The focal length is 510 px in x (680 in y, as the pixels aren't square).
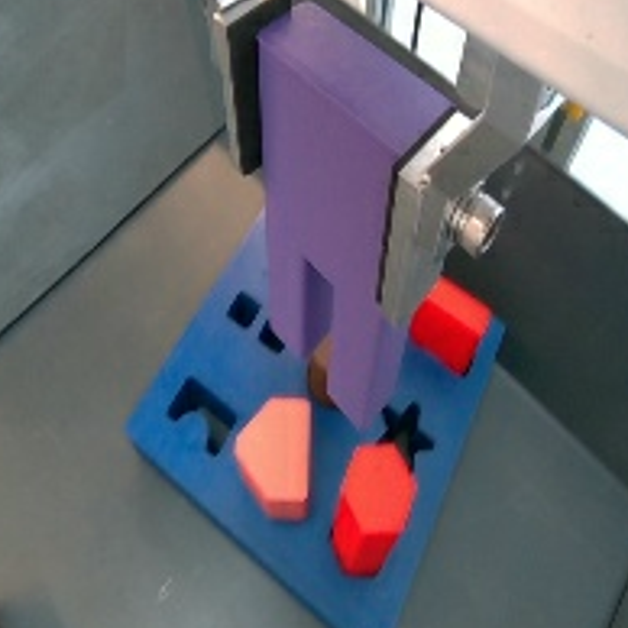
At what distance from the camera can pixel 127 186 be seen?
52.1 centimetres

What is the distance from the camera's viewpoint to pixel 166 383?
1.333 ft

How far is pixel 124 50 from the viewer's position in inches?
20.22

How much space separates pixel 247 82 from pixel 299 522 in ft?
0.92

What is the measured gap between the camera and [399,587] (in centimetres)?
35.4

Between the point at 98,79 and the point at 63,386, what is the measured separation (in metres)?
0.23

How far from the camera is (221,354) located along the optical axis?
417 mm

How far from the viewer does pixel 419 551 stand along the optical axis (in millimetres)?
363

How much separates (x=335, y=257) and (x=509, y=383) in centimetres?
36.7

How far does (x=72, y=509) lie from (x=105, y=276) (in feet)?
0.57

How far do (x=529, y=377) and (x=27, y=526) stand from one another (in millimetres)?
442

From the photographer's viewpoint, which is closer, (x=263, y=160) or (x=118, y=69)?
(x=263, y=160)

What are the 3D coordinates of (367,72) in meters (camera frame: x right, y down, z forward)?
(0.013, -0.045, 0.126)

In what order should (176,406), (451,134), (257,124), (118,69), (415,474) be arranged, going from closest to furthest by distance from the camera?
1. (451,134)
2. (257,124)
3. (415,474)
4. (176,406)
5. (118,69)

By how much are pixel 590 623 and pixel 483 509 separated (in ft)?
0.32

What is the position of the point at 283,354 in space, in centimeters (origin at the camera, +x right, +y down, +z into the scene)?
(-2.5, 2.5, 41.8)

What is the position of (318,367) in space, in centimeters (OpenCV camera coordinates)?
(0.4, 2.9, 36.3)

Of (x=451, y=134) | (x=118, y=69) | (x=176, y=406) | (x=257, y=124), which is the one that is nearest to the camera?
(x=451, y=134)

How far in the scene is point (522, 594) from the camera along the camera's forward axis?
40.1 centimetres

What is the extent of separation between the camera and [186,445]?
1.270ft

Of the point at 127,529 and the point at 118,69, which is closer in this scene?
the point at 127,529

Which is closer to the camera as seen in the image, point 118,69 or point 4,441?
point 4,441

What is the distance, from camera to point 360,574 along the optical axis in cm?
34.9
